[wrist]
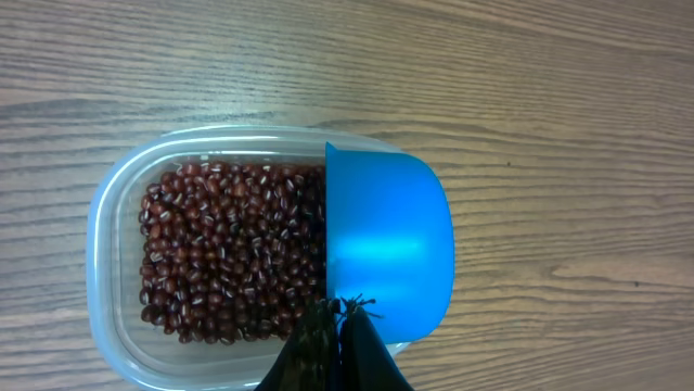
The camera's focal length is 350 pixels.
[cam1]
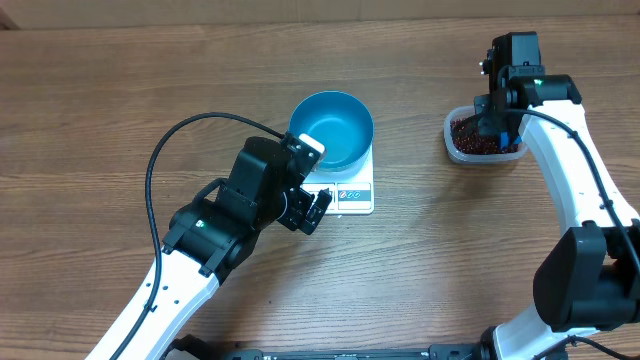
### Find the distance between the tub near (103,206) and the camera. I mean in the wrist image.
Approx. 14.0 cm

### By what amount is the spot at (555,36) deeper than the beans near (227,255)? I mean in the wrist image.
Approx. 12.2 cm

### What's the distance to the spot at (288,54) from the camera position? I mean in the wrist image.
Approx. 23.4 cm

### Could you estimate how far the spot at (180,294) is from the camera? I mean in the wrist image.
Approx. 17.6 cm

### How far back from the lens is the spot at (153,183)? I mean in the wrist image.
Approx. 17.0 cm

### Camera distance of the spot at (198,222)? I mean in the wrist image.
Approx. 18.0 cm

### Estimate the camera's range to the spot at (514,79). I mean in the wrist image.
Approx. 29.3 cm

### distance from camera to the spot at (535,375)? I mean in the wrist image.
Approx. 30.7 cm

